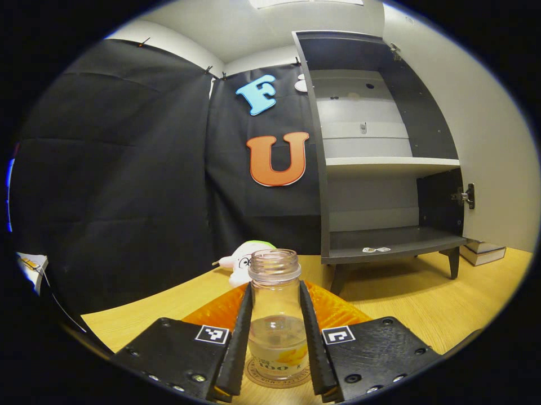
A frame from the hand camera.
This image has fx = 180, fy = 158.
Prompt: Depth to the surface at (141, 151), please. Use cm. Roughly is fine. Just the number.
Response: 62

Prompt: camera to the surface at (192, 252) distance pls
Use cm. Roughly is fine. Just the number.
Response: 78

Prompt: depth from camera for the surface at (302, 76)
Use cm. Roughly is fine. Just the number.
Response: 83

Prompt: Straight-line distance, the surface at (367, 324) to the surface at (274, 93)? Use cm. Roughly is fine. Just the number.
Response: 111

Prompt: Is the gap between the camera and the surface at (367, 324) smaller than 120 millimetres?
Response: yep

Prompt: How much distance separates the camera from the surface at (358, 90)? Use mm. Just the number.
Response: 538

